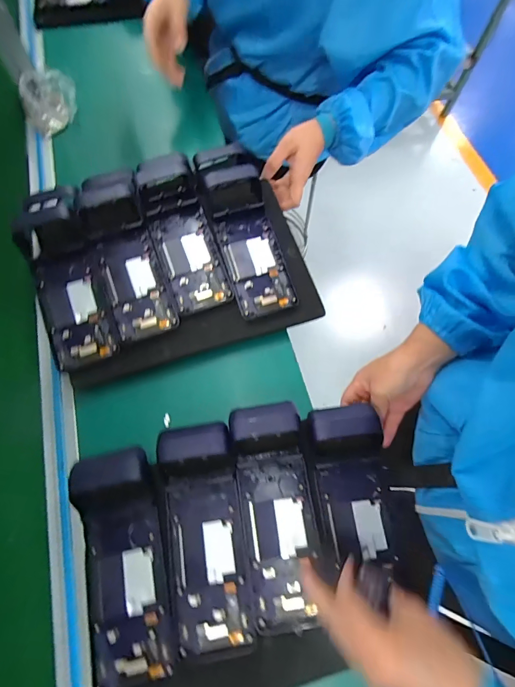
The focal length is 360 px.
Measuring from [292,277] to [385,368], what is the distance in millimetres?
180

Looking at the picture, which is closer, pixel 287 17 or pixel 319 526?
pixel 319 526

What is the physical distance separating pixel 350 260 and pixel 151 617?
1906 mm

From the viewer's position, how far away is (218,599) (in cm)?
37.3

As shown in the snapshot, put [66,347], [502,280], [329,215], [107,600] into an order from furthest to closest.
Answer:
[329,215] > [66,347] > [107,600] > [502,280]

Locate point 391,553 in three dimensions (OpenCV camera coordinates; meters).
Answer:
(0.145, 0.227, 0.387)

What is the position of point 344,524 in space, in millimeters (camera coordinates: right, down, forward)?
(97, 202, 400)

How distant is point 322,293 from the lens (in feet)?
6.81

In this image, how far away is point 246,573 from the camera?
1.256 feet

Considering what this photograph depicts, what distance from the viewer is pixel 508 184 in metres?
0.33

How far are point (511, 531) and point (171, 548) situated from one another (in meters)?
0.33

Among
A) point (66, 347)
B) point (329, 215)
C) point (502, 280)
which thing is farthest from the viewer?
point (329, 215)

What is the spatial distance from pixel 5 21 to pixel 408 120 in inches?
27.92

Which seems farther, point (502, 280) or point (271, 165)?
point (271, 165)

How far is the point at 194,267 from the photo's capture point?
50.2cm

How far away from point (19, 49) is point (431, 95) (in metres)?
0.72

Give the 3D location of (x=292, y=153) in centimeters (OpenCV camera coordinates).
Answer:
(5.5, -29.4, 55.6)

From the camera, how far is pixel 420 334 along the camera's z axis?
1.297ft

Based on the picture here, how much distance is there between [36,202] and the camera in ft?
1.69

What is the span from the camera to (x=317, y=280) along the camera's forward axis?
6.686 ft

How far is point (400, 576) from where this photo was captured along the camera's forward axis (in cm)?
37.5

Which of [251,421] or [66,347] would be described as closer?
[251,421]

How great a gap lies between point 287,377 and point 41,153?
1.951ft
